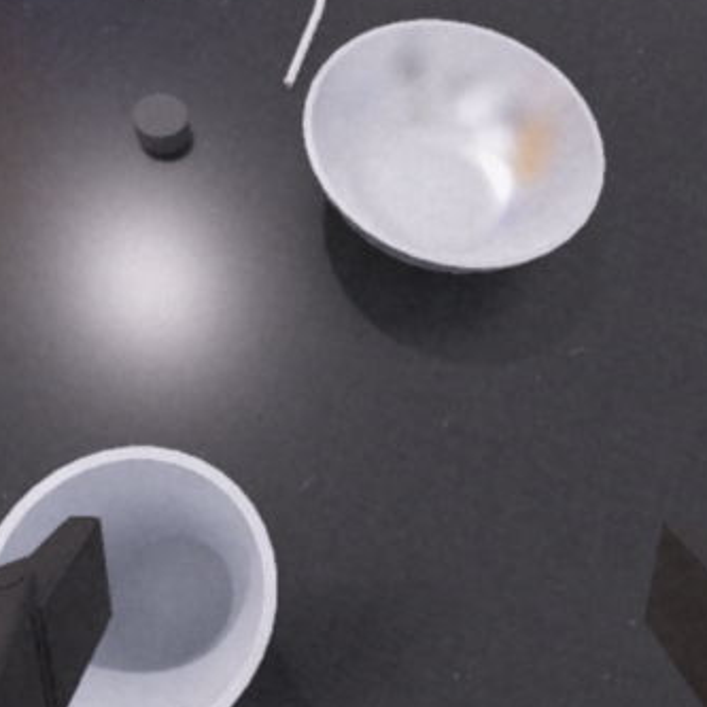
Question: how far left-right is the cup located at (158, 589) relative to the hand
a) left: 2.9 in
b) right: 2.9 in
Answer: a

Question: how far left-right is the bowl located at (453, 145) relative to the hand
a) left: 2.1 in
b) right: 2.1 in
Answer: b

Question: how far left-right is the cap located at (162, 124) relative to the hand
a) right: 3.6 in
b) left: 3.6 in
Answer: b

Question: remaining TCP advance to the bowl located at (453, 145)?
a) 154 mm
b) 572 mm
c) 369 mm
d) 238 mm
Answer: d

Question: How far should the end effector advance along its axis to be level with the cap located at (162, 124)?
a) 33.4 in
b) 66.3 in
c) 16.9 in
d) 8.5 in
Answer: d

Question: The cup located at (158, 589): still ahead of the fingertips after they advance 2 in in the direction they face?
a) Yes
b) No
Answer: a

